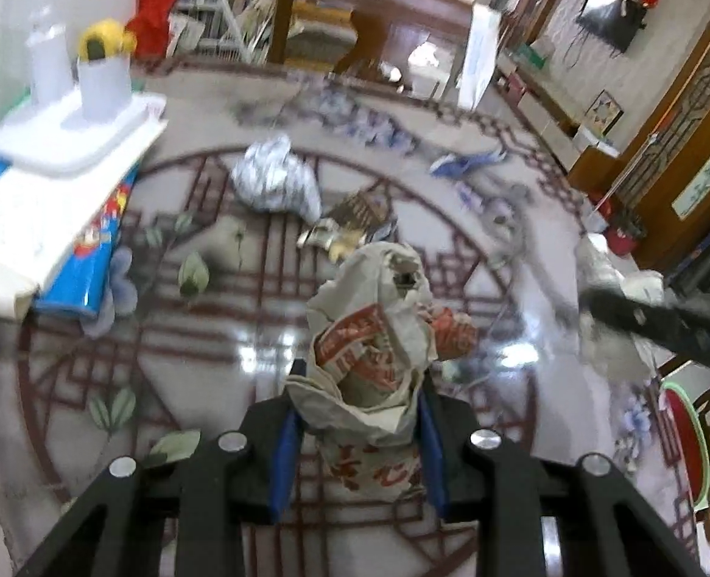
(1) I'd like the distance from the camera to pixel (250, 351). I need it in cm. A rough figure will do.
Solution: 25cm.
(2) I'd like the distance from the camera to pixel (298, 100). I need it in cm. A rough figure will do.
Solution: 47cm.
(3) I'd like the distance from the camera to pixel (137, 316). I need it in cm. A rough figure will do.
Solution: 24cm.
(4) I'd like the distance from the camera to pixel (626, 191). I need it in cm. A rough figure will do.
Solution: 203cm.
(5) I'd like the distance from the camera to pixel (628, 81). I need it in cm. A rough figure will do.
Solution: 194cm.
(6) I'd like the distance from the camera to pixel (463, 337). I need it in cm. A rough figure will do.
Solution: 11cm.
